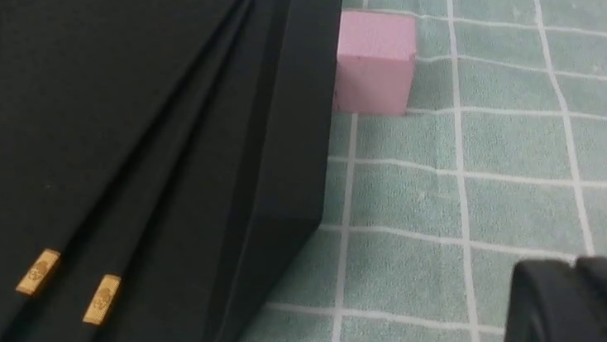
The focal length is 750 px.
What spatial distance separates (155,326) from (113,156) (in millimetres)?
82

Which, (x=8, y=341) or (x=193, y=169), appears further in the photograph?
(x=193, y=169)

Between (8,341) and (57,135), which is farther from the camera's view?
(57,135)

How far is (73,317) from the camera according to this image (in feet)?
0.830

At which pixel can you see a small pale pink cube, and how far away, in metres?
(374,60), 0.314 metres

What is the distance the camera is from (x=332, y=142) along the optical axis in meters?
0.320

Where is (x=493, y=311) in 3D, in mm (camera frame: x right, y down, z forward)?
(64, 48, 265)

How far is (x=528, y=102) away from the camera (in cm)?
34.4

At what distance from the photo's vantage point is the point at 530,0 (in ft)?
1.326

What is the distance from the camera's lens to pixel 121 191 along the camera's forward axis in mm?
292

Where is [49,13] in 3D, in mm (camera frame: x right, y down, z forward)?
(-130, -80, 372)

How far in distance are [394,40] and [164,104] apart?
103mm

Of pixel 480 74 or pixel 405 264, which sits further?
pixel 480 74

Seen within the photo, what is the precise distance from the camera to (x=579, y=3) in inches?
15.87

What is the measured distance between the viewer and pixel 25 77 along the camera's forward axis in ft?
1.105

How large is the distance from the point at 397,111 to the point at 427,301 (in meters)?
0.098

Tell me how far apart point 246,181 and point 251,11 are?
122 millimetres

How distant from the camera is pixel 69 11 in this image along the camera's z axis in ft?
1.227
